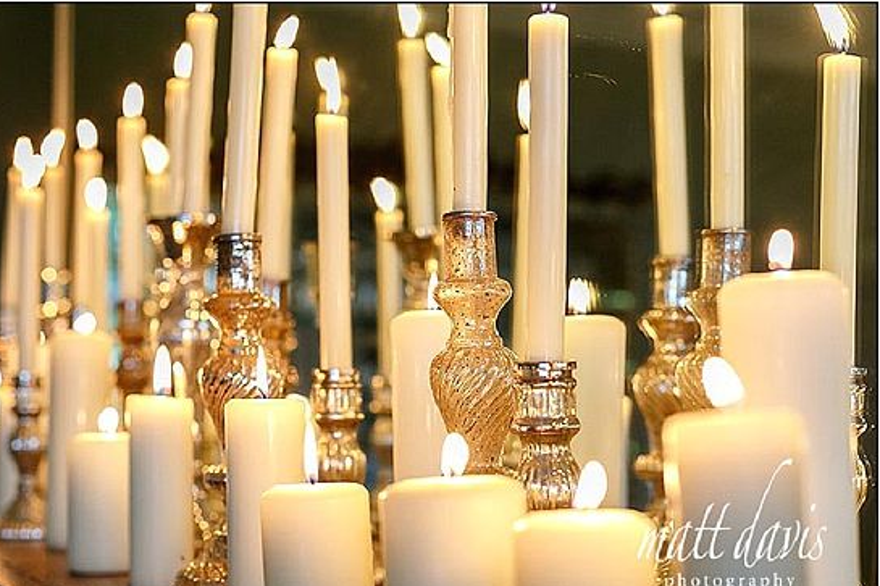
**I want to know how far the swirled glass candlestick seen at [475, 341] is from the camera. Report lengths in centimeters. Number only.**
125.2

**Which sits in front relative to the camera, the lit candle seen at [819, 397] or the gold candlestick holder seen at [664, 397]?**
lit candle

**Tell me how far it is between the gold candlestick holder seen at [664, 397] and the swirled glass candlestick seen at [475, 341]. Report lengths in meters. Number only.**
0.203

